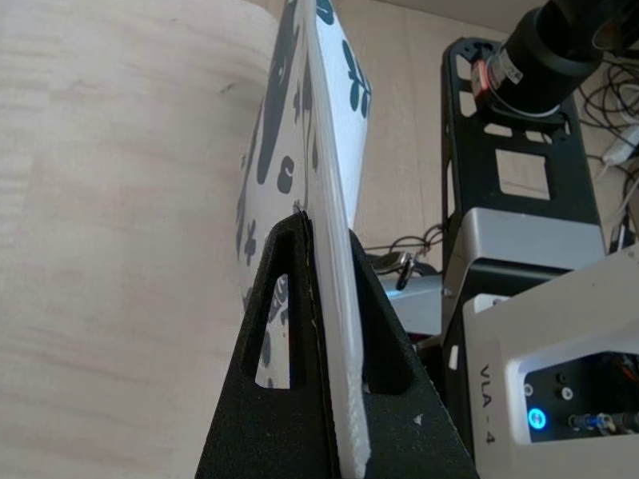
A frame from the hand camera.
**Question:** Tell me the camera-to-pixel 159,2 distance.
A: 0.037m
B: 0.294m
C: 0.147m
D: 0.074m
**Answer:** B

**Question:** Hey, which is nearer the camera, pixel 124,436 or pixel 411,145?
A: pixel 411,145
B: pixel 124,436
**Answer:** B

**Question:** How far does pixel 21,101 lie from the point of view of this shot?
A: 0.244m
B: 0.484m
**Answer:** A

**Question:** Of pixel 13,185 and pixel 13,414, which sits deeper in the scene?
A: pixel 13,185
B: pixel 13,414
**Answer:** A

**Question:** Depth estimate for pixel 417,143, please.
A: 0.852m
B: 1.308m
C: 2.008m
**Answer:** B

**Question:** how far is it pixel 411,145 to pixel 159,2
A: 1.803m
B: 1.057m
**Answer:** B

